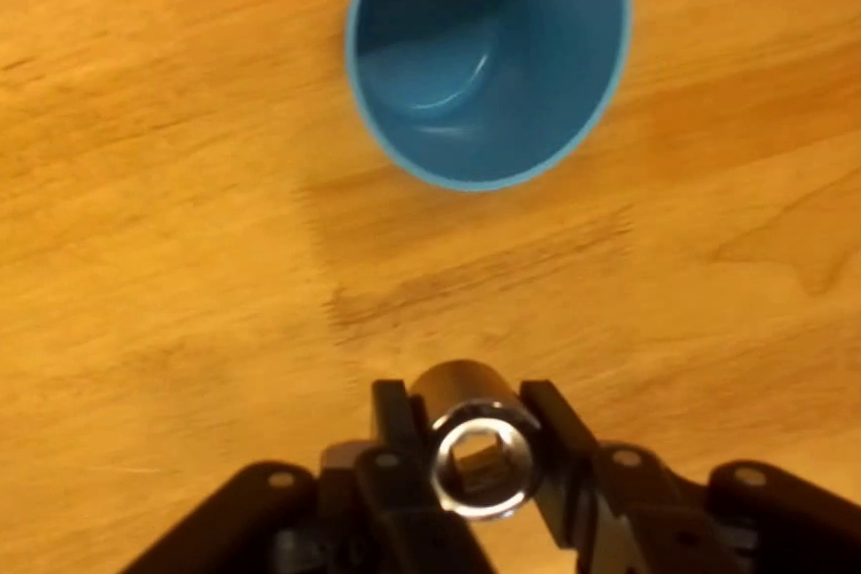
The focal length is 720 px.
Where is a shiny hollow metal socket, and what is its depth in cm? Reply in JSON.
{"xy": [480, 422], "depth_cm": 14.9}
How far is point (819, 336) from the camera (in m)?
0.336
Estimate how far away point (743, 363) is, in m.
0.337
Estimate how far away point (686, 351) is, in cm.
33.2
